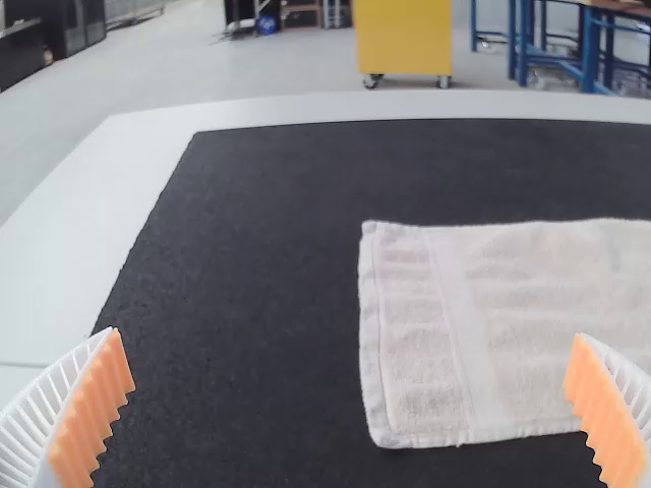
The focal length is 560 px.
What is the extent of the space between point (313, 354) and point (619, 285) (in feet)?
0.825

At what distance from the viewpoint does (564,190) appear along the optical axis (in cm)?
55.6

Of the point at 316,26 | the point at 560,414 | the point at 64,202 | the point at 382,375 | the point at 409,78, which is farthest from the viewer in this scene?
the point at 316,26

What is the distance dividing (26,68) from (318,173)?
5.906 meters

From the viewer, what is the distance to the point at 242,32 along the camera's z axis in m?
5.589

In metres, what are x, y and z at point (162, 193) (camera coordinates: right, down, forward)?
(-0.227, -0.073, 0.640)

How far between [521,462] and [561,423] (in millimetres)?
40

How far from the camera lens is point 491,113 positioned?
0.774 m

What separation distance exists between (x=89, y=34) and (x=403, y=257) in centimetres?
669.4

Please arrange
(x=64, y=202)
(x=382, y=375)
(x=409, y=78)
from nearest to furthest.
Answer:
(x=382, y=375), (x=64, y=202), (x=409, y=78)

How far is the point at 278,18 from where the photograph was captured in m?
5.567

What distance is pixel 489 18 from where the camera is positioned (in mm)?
5099

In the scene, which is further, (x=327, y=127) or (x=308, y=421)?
(x=327, y=127)

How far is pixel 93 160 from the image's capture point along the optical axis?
78.7cm

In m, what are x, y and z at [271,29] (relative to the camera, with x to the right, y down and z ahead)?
(-0.857, -2.405, 5.548)

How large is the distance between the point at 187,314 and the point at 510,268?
0.265 metres

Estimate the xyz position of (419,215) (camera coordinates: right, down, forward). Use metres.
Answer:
(0.066, -0.037, 0.536)

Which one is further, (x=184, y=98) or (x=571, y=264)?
(x=184, y=98)

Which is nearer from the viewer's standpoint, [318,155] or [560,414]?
[560,414]

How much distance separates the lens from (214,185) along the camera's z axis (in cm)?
64.0

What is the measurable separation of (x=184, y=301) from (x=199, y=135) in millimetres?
426

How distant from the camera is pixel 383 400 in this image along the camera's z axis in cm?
34.2

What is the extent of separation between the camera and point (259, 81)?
3677 millimetres
